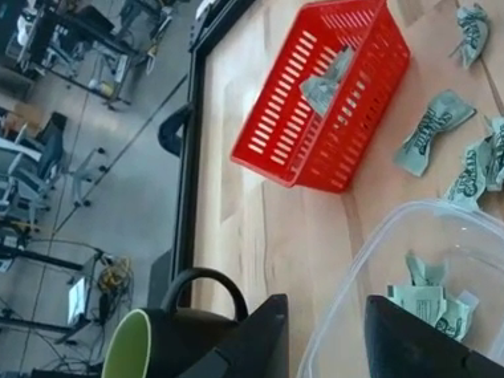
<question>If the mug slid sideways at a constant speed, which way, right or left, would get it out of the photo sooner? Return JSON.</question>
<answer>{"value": "left"}</answer>
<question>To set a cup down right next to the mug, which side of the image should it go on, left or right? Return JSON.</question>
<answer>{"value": "left"}</answer>
